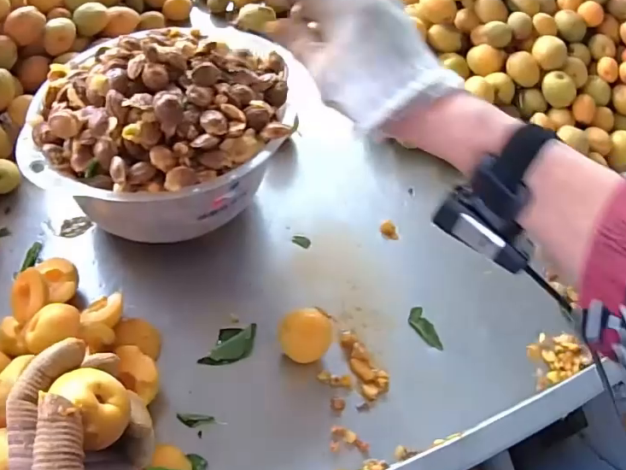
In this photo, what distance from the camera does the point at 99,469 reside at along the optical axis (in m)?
0.251

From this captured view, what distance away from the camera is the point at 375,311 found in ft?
1.616

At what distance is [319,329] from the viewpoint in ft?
1.421

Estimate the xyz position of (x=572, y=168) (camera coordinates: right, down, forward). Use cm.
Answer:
(13.8, -4.0, 25.5)

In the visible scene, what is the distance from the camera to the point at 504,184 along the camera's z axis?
0.926ft

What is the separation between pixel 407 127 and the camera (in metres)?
0.305

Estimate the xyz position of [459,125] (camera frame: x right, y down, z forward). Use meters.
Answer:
(0.085, -0.065, 0.292)

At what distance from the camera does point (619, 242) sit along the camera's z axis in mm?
235

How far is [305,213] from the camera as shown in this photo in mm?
566

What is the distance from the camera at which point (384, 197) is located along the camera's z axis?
59.5 centimetres

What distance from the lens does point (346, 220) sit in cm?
55.9

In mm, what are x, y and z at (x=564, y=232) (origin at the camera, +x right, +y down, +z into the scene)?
(136, -6, 263)
